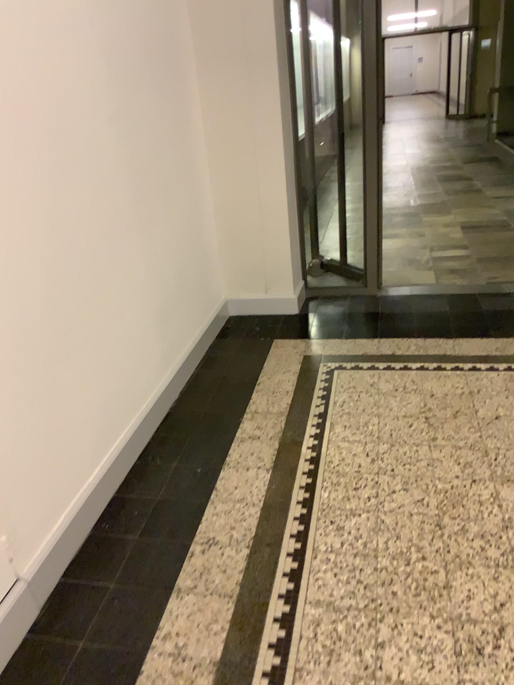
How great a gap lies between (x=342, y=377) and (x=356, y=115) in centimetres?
168

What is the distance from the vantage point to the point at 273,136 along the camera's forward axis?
10.7 ft

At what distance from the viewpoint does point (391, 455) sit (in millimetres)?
2230

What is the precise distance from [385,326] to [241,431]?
53.4 inches

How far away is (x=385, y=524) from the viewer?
6.17ft

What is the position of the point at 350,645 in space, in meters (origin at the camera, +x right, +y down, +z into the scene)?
(0.25, 0.82, 1.50)

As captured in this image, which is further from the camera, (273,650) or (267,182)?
(267,182)

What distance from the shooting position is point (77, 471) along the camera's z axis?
1.96 meters

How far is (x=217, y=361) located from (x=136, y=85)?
1430mm

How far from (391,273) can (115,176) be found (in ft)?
8.36

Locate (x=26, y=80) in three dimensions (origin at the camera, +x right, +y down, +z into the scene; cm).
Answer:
(-68, -75, 168)

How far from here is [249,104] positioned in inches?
126

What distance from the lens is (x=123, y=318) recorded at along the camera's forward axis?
2.31 m

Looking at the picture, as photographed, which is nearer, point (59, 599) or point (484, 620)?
point (484, 620)

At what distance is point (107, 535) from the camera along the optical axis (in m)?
1.96

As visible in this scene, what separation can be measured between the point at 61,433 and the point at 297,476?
877 millimetres

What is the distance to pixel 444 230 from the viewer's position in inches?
195

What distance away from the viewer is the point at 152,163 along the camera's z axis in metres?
2.61

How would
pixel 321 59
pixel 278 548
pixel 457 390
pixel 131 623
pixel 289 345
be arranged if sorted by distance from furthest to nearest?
1. pixel 321 59
2. pixel 289 345
3. pixel 457 390
4. pixel 278 548
5. pixel 131 623

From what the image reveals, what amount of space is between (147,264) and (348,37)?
188cm

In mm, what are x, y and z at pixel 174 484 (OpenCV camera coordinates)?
(-314, 574, 2178)

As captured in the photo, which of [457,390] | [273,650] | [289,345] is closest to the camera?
[273,650]

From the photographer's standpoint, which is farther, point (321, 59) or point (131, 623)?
point (321, 59)
